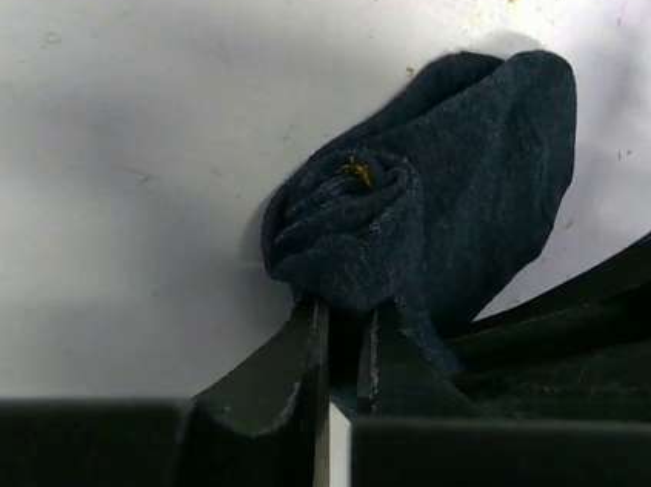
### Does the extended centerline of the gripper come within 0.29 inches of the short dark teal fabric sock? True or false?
False.

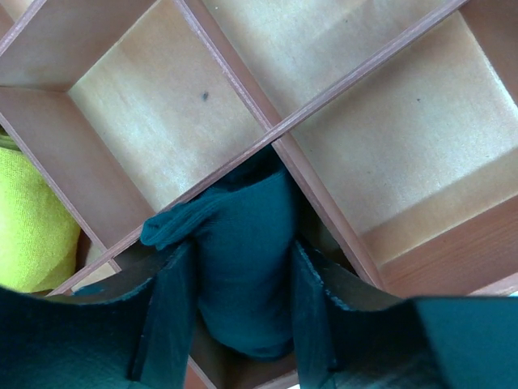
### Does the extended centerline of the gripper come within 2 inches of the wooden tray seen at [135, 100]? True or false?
False.

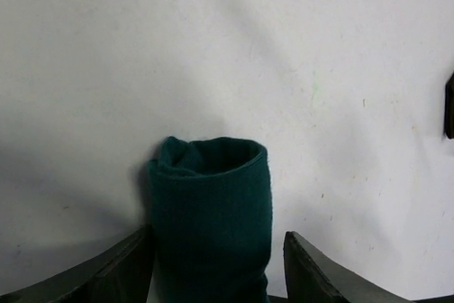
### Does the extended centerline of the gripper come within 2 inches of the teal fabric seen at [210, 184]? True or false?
True.

